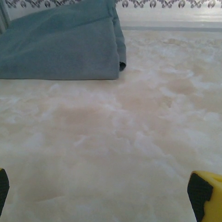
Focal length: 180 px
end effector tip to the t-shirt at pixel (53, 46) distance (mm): 233
